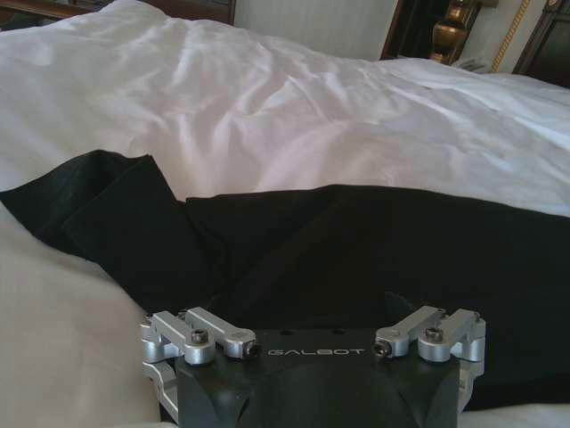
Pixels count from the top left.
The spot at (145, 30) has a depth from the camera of 0.869 meters.
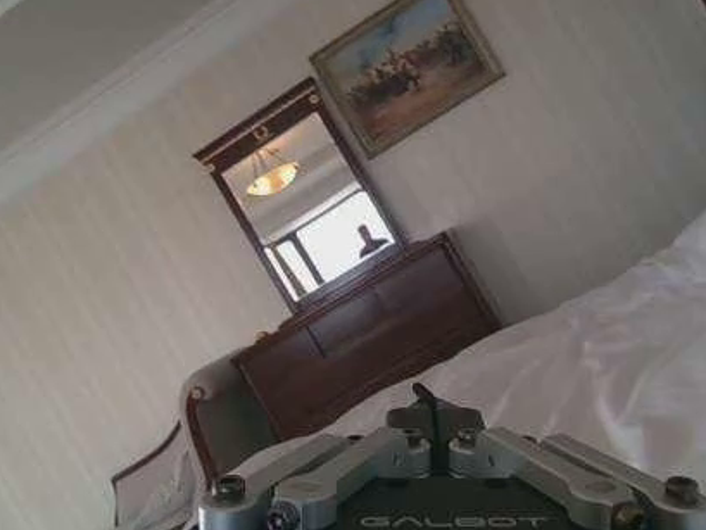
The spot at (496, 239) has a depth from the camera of 3.337 meters.
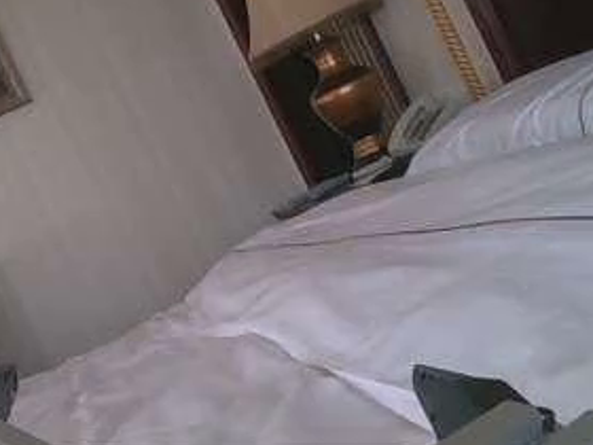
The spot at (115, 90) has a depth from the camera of 3.530 meters.
